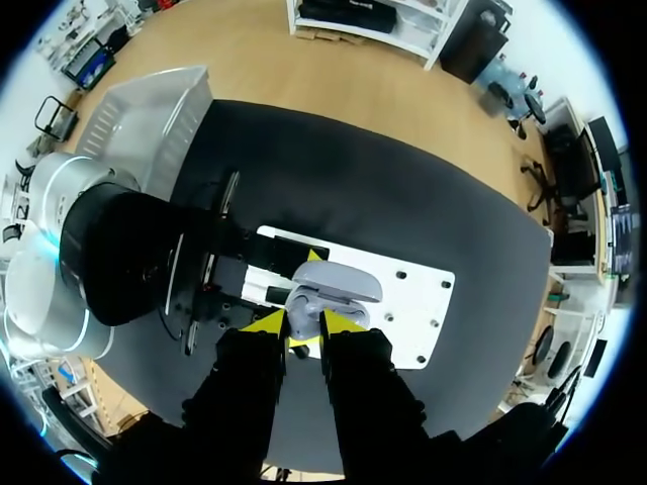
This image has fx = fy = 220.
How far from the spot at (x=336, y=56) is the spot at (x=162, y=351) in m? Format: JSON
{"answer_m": 1.803}
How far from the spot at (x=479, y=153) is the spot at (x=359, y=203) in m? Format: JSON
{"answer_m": 1.486}
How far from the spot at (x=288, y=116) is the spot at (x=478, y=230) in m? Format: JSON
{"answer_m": 0.367}
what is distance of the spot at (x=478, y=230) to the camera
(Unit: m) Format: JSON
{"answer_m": 0.283}
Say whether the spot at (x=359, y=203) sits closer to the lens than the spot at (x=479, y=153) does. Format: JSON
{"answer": true}
